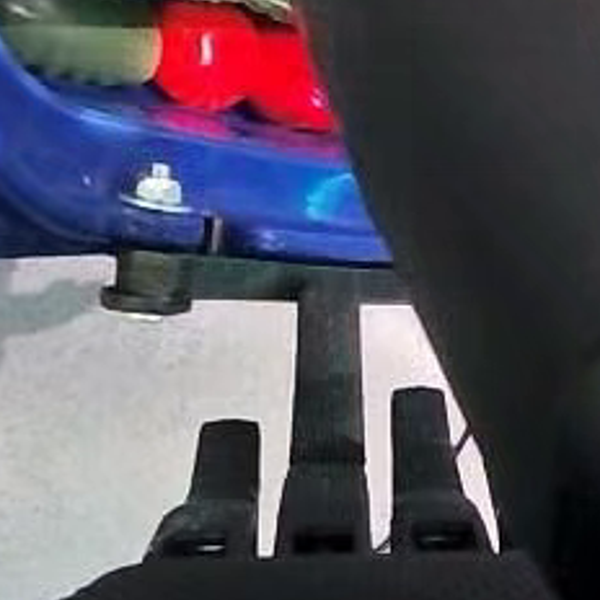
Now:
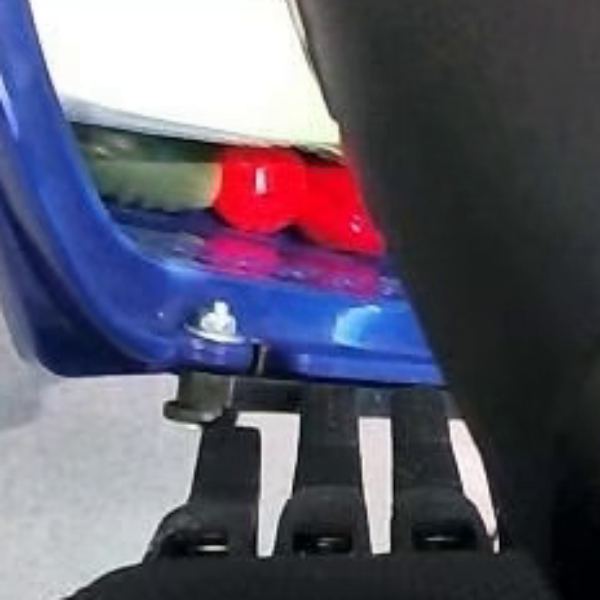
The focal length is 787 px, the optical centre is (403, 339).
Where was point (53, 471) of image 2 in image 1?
[2, 375]
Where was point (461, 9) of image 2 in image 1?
on the gripper
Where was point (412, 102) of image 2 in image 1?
on the gripper
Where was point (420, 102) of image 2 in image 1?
on the gripper
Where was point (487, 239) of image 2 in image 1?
on the gripper
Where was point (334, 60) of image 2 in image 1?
on the gripper
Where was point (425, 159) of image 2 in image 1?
on the gripper
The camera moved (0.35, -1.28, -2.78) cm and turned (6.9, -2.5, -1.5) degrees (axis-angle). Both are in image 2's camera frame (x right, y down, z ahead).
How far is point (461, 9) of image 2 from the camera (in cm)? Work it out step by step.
Same point in image 1: it moves with the camera, so can't triangulate
Estimated depth ≈ 6.1 cm
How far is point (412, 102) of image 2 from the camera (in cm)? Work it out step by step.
Same point in image 1: it moves with the camera, so can't triangulate
Estimated depth ≈ 6.2 cm
